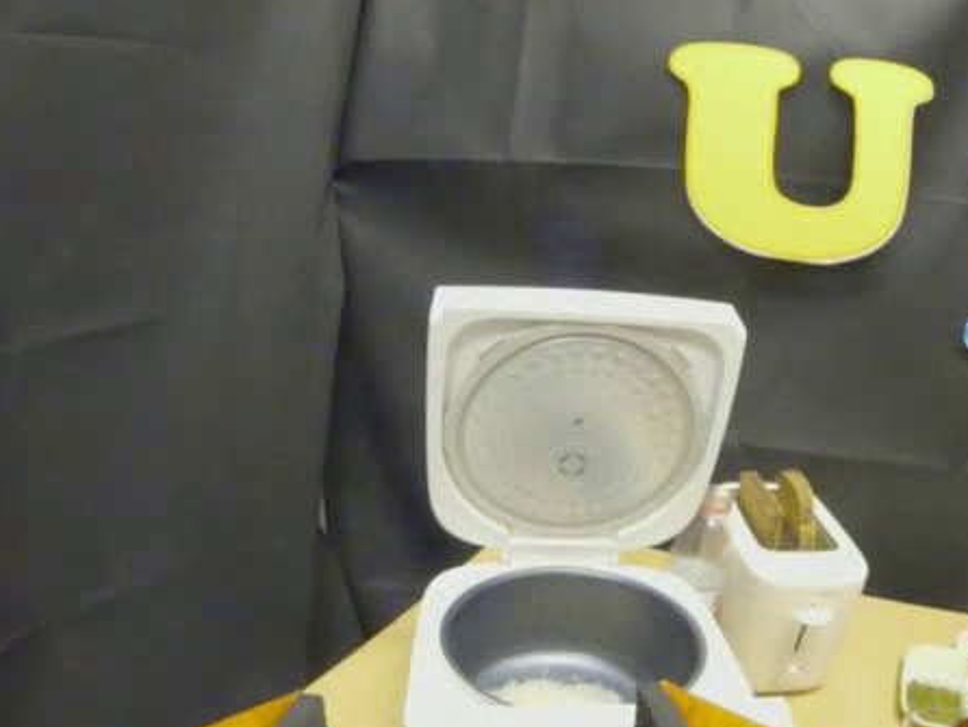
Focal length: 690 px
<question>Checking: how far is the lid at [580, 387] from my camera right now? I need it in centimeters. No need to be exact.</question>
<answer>57</answer>
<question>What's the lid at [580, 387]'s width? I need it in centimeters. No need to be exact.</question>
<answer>26</answer>
